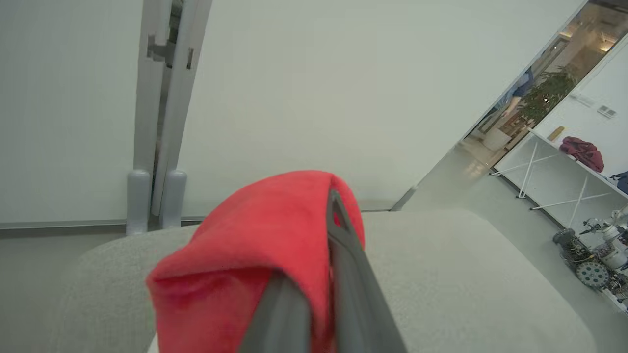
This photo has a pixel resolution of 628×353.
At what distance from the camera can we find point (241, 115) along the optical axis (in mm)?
520

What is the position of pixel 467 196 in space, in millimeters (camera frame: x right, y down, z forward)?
(1451, 202, 2254)

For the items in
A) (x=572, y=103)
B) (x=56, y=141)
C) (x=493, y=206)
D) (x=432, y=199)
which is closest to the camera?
(x=56, y=141)

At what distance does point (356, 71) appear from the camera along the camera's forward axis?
0.563 meters

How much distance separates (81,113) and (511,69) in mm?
1194

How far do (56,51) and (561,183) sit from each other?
4.188m

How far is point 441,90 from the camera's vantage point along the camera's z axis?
73.8 centimetres

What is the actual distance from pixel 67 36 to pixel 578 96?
4237 millimetres

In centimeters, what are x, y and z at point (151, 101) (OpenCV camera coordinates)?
(-29.6, -13.4, 43.0)

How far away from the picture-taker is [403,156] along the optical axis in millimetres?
910

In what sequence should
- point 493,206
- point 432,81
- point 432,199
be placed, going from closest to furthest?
point 432,81 < point 432,199 < point 493,206

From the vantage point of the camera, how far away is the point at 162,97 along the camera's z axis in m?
0.434

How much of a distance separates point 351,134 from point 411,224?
0.298m

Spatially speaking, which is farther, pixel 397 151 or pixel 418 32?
pixel 397 151

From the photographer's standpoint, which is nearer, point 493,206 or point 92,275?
point 92,275

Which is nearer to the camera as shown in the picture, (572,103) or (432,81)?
(432,81)

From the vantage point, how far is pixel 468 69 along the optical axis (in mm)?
721

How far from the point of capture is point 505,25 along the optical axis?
65.3 centimetres

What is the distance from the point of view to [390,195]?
1106 mm

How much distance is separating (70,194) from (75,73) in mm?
268

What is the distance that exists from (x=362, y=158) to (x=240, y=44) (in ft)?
1.696

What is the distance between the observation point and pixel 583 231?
94.09 inches

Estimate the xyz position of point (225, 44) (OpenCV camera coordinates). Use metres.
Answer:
(-0.154, -0.228, 0.416)
